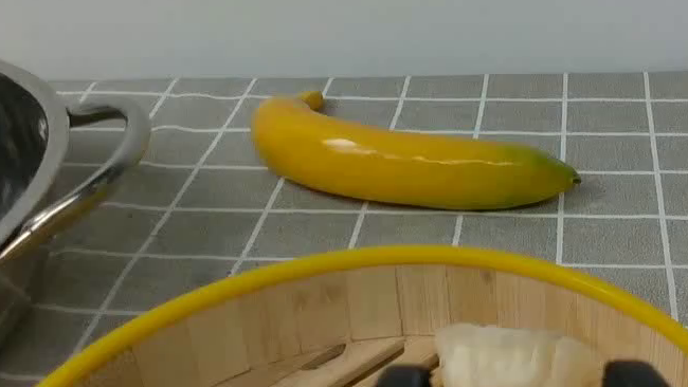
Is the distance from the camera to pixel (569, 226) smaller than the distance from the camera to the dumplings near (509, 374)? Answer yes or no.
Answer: no
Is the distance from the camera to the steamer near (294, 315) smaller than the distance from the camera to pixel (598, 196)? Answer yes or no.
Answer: yes
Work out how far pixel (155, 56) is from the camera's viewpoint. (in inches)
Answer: 23.8
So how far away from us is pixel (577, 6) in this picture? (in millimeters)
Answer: 528
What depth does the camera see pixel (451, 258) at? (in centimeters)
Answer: 33.0
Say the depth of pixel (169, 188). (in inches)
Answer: 18.9
